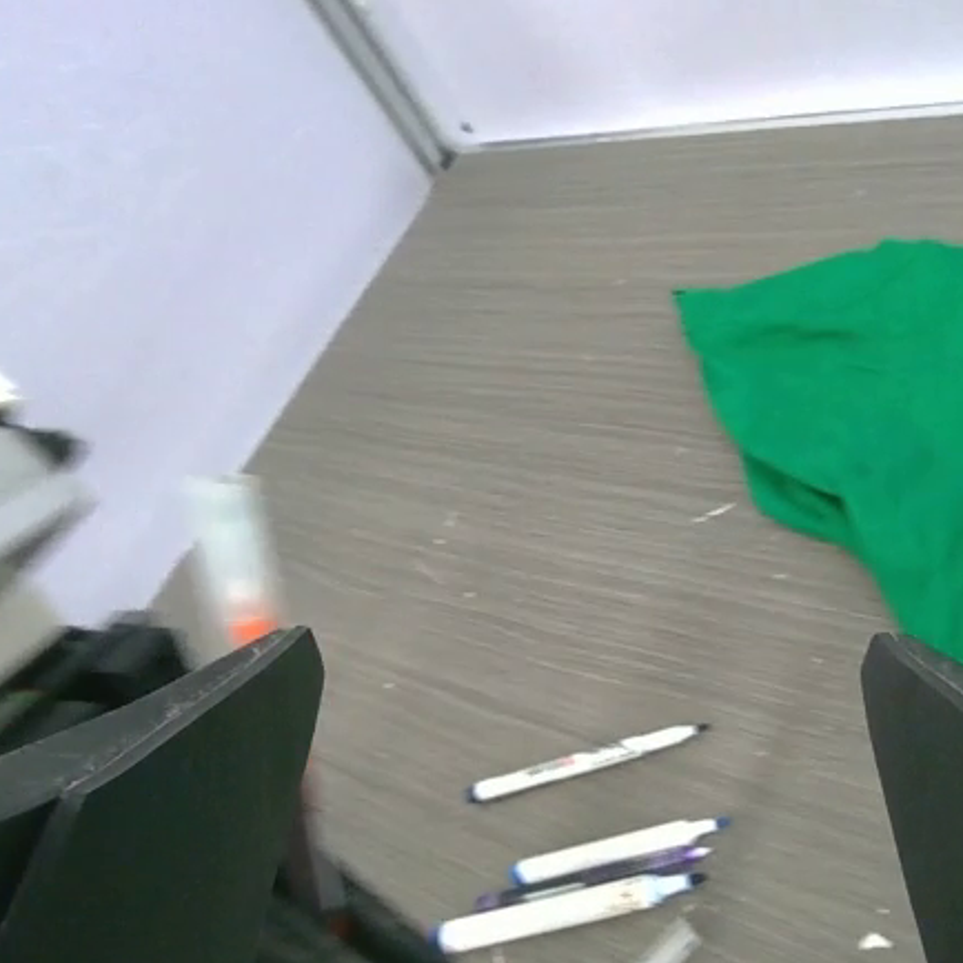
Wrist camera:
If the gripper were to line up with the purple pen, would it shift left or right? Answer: right
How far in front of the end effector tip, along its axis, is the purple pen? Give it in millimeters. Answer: 86
